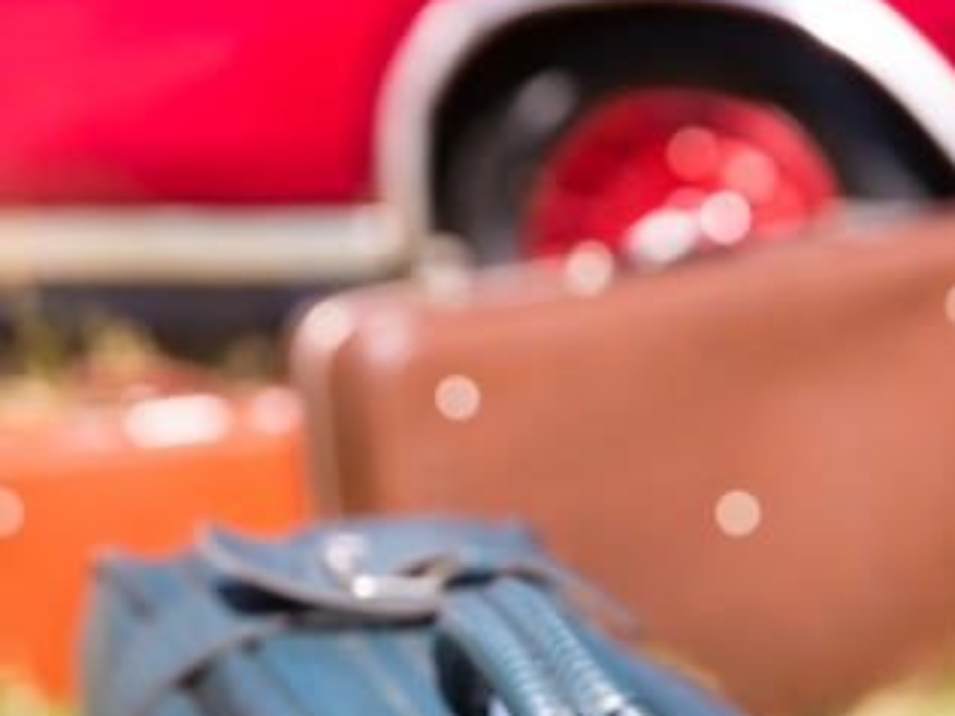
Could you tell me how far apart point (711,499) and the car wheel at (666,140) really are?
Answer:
0.96 meters.
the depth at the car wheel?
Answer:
4.44 meters.
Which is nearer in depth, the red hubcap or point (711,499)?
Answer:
Point (711,499).
